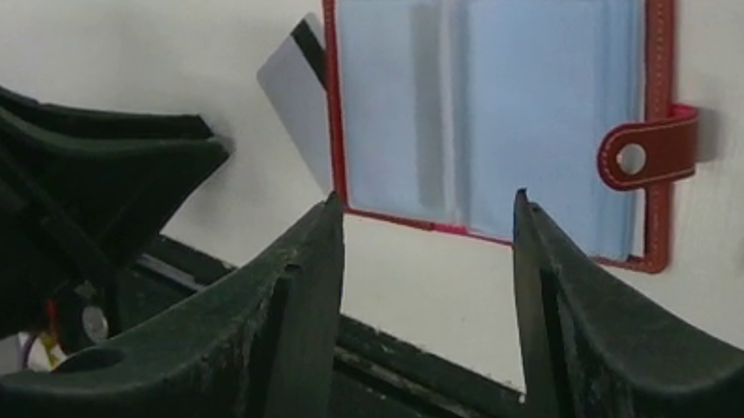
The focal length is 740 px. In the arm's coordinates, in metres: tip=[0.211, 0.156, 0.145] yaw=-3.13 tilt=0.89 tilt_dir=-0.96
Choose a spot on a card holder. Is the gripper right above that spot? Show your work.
Card holder: at (475, 94)
Spot straight below the gripper: (606, 140)
Offset right in the picture ≈ -0.070 m
Offset up in the picture ≈ 0.005 m
Picture right, in the arm's axes = (cos(yaw), sin(yaw)) = (cos(-3.13), sin(-3.13)) = (-1.000, -0.012)
Picture up, in the arm's axes = (-sin(yaw), cos(yaw)) = (0.012, -1.000)
Move = offset right × picture right + offset up × picture up = -0.070 × (-1.000, -0.012) + 0.005 × (0.012, -1.000) = (0.070, -0.004) m
Goal = tip + move = (0.211, 0.156) + (0.070, -0.004) = (0.281, 0.152) m
Length of the move = √(0.070² + (-0.004)²) = 0.070 m
Lined up (within 0.02 m)? 0.070 ≥ 0.02, so no
